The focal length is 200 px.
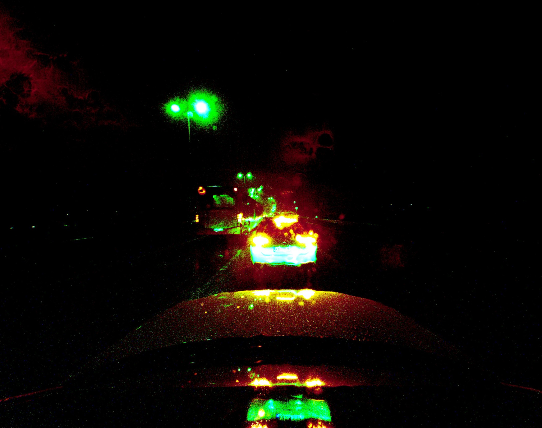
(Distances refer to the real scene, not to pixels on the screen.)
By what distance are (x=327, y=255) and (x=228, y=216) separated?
590 cm

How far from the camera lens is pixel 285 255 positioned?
15.6 ft

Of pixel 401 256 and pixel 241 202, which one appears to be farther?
pixel 241 202

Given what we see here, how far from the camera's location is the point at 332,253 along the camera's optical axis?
301 inches

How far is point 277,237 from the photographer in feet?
15.8

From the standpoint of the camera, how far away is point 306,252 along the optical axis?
15.7 ft

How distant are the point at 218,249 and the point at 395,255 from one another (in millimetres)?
8244

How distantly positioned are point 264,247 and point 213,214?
686 centimetres

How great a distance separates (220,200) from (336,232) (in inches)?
367

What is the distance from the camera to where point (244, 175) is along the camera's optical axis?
150ft

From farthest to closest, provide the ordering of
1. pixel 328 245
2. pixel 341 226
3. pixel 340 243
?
1. pixel 341 226
2. pixel 340 243
3. pixel 328 245

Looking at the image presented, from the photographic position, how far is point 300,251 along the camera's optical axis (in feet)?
15.7

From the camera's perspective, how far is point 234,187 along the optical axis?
10981 mm

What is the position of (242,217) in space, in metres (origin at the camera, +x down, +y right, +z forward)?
(0.24, -1.80, 11.18)

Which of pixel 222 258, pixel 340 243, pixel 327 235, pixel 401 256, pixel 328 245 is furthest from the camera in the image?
pixel 327 235

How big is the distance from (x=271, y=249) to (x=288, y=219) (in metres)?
0.92

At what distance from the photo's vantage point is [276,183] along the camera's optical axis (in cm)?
497

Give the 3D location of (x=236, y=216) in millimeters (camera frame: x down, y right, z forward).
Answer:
(200, -2088, 10953)

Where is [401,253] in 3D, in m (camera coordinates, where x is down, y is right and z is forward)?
(1.47, 4.60, 7.37)

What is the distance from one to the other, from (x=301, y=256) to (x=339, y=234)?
1006cm

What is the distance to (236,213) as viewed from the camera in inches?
432

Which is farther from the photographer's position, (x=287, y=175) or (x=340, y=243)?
(x=340, y=243)

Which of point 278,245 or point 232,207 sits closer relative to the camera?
point 278,245
